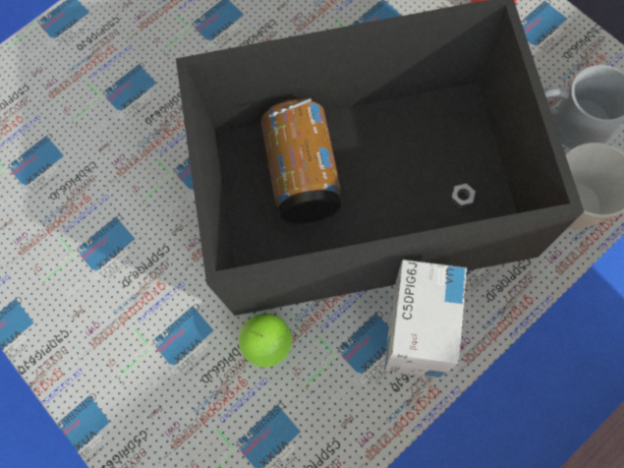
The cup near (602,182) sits 82 centimeters from the camera.
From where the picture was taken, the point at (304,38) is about 74 centimeters away.
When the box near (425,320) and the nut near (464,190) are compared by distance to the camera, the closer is the box.
